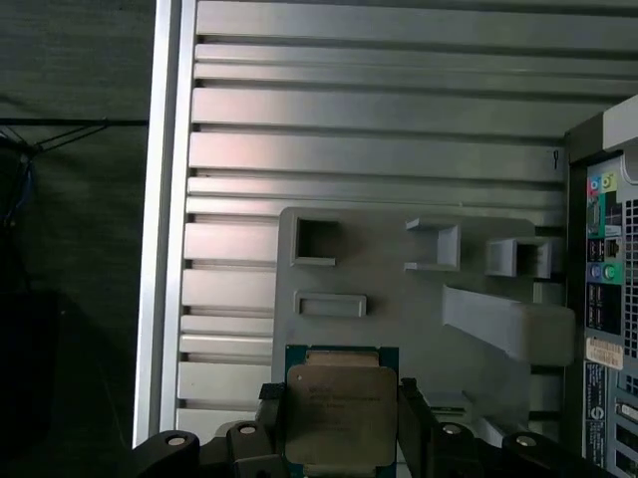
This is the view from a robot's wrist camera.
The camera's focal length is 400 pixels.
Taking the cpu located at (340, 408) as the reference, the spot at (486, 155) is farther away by 0.19 metres.
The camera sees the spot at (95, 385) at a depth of 1.18 metres.
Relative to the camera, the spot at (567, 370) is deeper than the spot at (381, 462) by 0.17 metres.
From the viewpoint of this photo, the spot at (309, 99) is 0.35 metres away.
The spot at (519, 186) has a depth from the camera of 0.35 metres.
